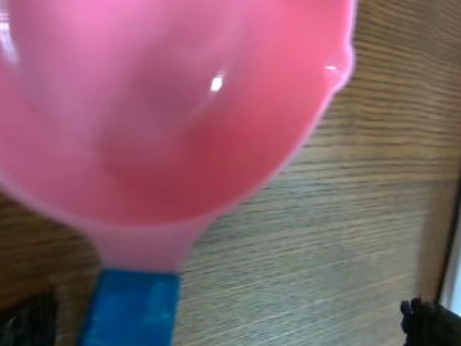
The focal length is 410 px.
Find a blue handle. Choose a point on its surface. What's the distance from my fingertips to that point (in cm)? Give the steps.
Where the fingertips would meet: at (234, 319), depth ≈ 9.5 cm
Blue handle: at (127, 332), depth ≈ 8.3 cm
Forward = object depth - fingertip depth = 8.3 - 9.5 = -1.2 cm
Right of the fingertips ≈ -2.2 cm
Down from the fingertips ≈ -0.1 cm
Distance = √(forward² + right² + down²) = √((-1.2)² + (-2.2)² + (-0.1)²) = 2.5 cm
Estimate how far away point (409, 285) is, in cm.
19.3
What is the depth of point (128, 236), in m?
0.08
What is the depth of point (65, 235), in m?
0.10
